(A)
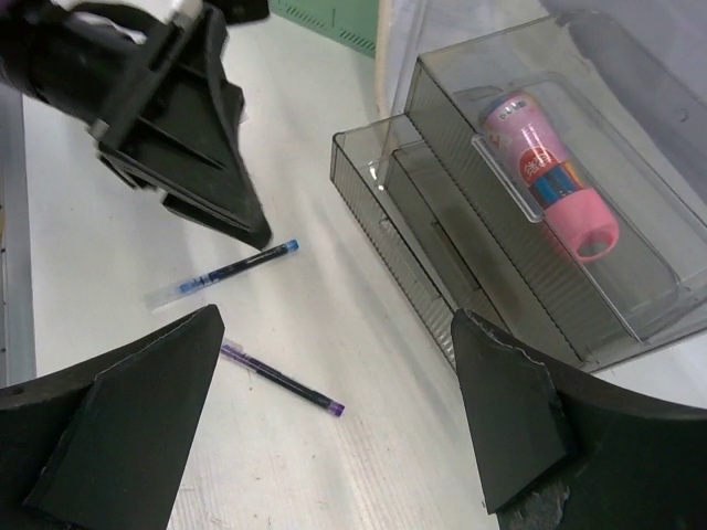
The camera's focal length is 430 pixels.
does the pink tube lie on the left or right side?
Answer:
Right.
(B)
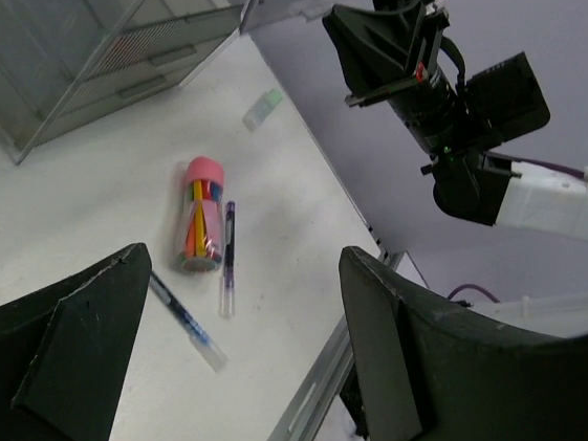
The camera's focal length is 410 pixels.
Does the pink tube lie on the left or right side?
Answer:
Left.
